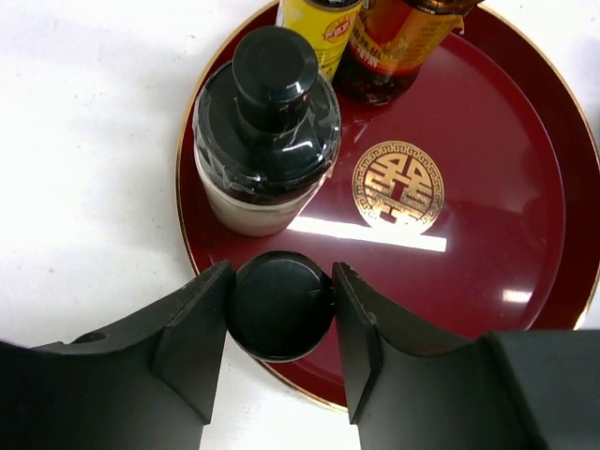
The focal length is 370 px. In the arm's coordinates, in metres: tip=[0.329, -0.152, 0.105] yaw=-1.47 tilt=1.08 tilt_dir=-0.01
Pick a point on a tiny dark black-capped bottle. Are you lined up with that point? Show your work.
Tiny dark black-capped bottle: at (279, 309)
Where the gripper would land, going straight down: (281, 270)
Error right in the picture ≈ -0.004 m
Error up in the picture ≈ -0.016 m
Picture right, in the arm's axes = (cos(yaw), sin(yaw)) = (cos(-1.47), sin(-1.47)) = (0.101, -0.995)
Picture up, in the arm's axes = (-sin(yaw), cos(yaw)) = (0.995, 0.101)
Move = error right · picture right + error up · picture up = -0.004 · (0.101, -0.995) + (-0.016) · (0.995, 0.101) = (-0.016, 0.002) m
Goal = tip + move = (0.329, -0.152) + (-0.016, 0.002) = (0.313, -0.150) m
Length of the move = √((-0.016)² + 0.002²) = 0.016 m
Lined up (within 0.02 m)? 0.016 < 0.02, so yes
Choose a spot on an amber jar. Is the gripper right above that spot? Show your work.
Amber jar: at (398, 47)
Where the gripper would land, going straight down: (281, 270)
Error right in the picture ≈ 0.069 m
Error up in the picture ≈ 0.125 m
Picture right, in the arm's axes = (cos(yaw), sin(yaw)) = (cos(-1.47), sin(-1.47)) = (0.101, -0.995)
Picture up, in the arm's axes = (-sin(yaw), cos(yaw)) = (0.995, 0.101)
Move = error right · picture right + error up · picture up = 0.069 · (0.101, -0.995) + 0.125 · (0.995, 0.101) = (0.131, -0.056) m
Goal = tip + move = (0.329, -0.152) + (0.131, -0.056) = (0.460, -0.208) m
Length of the move = √(0.131² + (-0.056)²) = 0.142 m
Lined up (within 0.02 m)? 0.142 ≥ 0.02, so no
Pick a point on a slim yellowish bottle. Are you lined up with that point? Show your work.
Slim yellowish bottle: at (317, 28)
Where the gripper would land, going straight down: (281, 270)
Error right in the picture ≈ 0.016 m
Error up in the picture ≈ 0.112 m
Picture right, in the arm's axes = (cos(yaw), sin(yaw)) = (cos(-1.47), sin(-1.47)) = (0.101, -0.995)
Picture up, in the arm's axes = (-sin(yaw), cos(yaw)) = (0.995, 0.101)
Move = error right · picture right + error up · picture up = 0.016 · (0.101, -0.995) + 0.112 · (0.995, 0.101) = (0.113, -0.005) m
Goal = tip + move = (0.329, -0.152) + (0.113, -0.005) = (0.442, -0.157) m
Length of the move = √(0.113² + (-0.005)²) = 0.113 m
Lined up (within 0.02 m)? 0.113 ≥ 0.02, so no
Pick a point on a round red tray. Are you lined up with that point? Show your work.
Round red tray: at (525, 187)
Where the gripper would land, going straight down: (281, 270)
Error right in the picture ≈ 0.202 m
Error up in the picture ≈ 0.070 m
Picture right, in the arm's axes = (cos(yaw), sin(yaw)) = (cos(-1.47), sin(-1.47)) = (0.101, -0.995)
Picture up, in the arm's axes = (-sin(yaw), cos(yaw)) = (0.995, 0.101)
Move = error right · picture right + error up · picture up = 0.202 · (0.101, -0.995) + 0.070 · (0.995, 0.101) = (0.090, -0.194) m
Goal = tip + move = (0.329, -0.152) + (0.090, -0.194) = (0.419, -0.346) m
Length of the move = √(0.090² + (-0.194)²) = 0.214 m
Lined up (within 0.02 m)? 0.214 ≥ 0.02, so no
